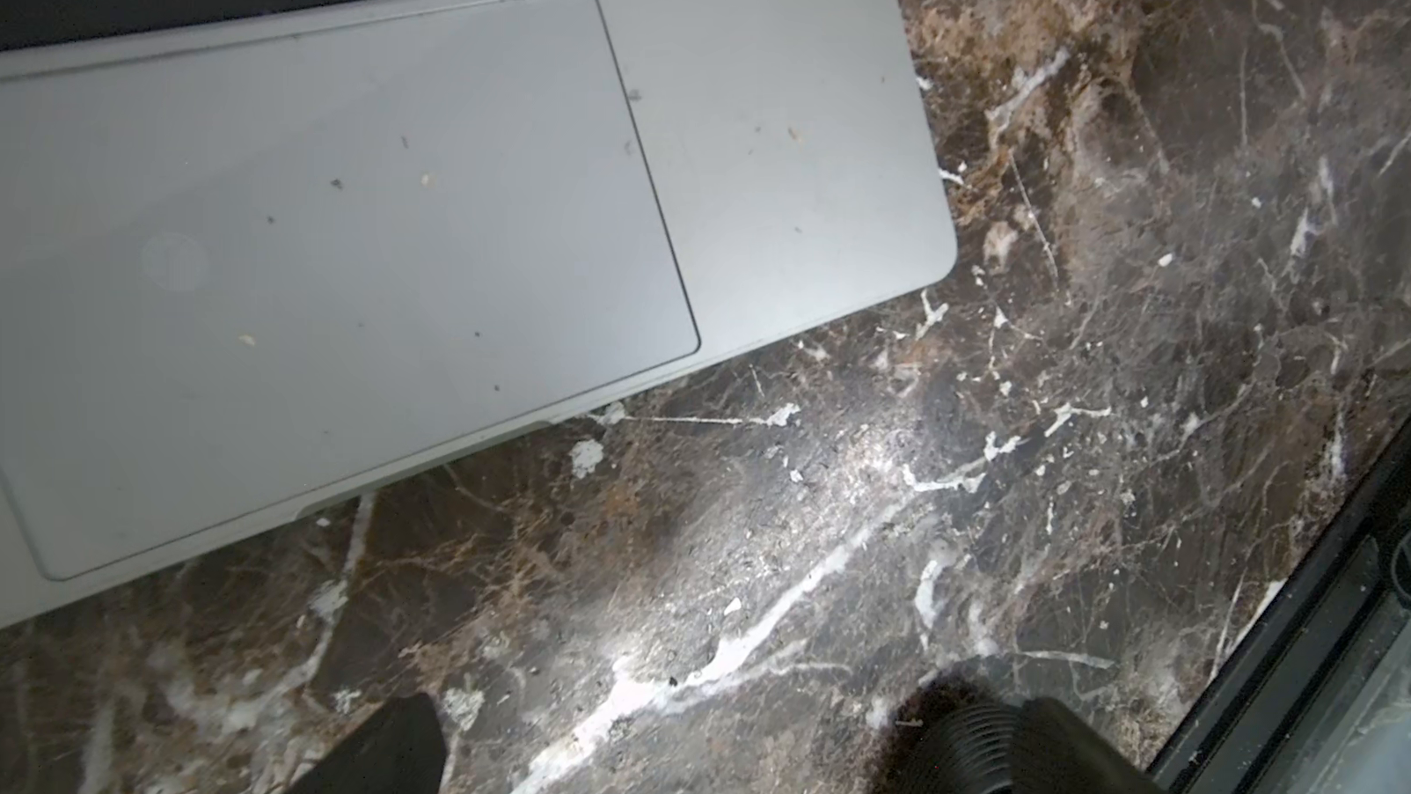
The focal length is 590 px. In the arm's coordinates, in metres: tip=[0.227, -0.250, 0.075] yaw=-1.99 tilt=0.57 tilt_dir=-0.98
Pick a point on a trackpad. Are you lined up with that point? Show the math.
Trackpad: pixel (263, 265)
Where the gripper would land: (642, 598)
Gap right in the picture ≈ -0.081 m
Gap up in the picture ≈ 0.076 m
Picture right, in the arm's axes = (cos(yaw), sin(yaw)) = (cos(-1.99), sin(-1.99)) = (-0.407, -0.913)
Picture up, in the arm's axes = (-sin(yaw), cos(yaw)) = (0.913, -0.407)
Move = gap right × picture right + gap up × picture up = -0.081 × (-0.407, -0.913) + 0.076 × (0.913, -0.407) = (0.102, 0.043) m
Target = tip + move = (0.227, -0.250) + (0.102, 0.043) = (0.329, -0.207) m
Distance to move = √(0.102² + 0.043²) = 0.111 m
Lined up (within 0.02 m)? 0.111 ≥ 0.02, so no
